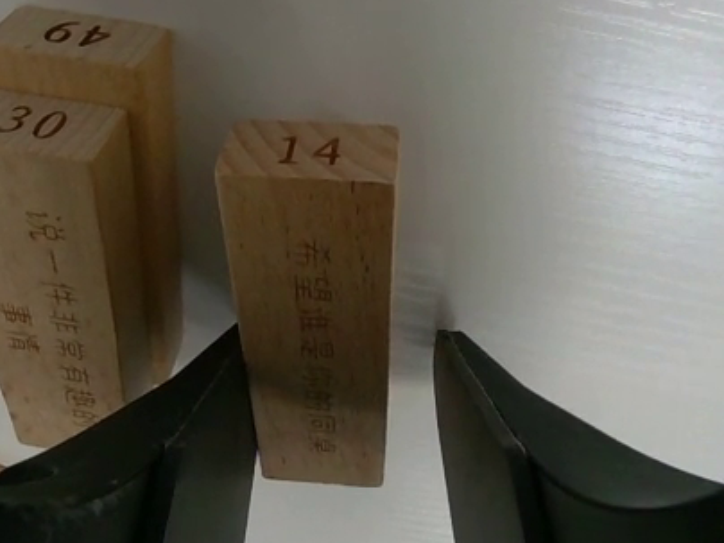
Estimate depth: pixel column 599, row 13. A rough figure will do. Spell it out.
Answer:
ten centimetres
From this vantage point, how far off is pixel column 58, row 52? A rough figure will do. Spell it out.
Answer:
ten centimetres
What's the z-distance of pixel column 83, row 491 from the camera? A rough figure will do. Spell it out.
Answer:
six centimetres
